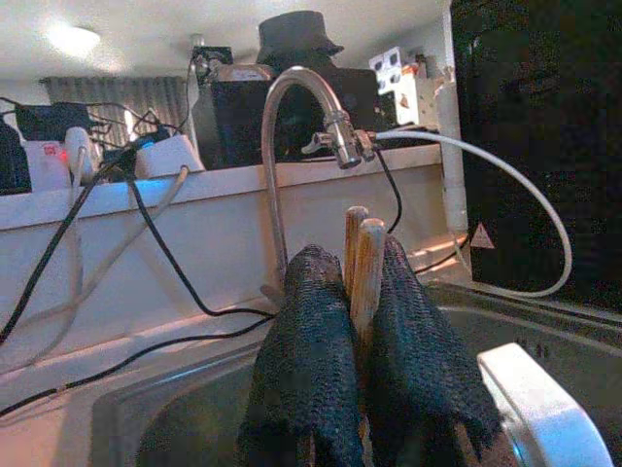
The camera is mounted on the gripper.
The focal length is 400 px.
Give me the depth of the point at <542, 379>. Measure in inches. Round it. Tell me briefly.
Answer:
In camera coordinates, the point at <542, 379> has a depth of 4 inches.
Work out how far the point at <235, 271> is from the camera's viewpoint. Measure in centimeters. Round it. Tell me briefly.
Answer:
The point at <235, 271> is at a depth of 56 centimeters.
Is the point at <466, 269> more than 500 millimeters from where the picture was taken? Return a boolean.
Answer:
True
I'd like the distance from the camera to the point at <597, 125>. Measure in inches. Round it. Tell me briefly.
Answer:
Relative to the camera, the point at <597, 125> sits at a depth of 17 inches.
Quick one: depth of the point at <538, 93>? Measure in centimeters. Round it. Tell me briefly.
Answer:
Looking through the camera, the point at <538, 93> is about 48 centimeters away.
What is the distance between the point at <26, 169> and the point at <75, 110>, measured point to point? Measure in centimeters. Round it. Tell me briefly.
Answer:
A string stretched from the point at <26, 169> to the point at <75, 110> would measure 9 centimeters.
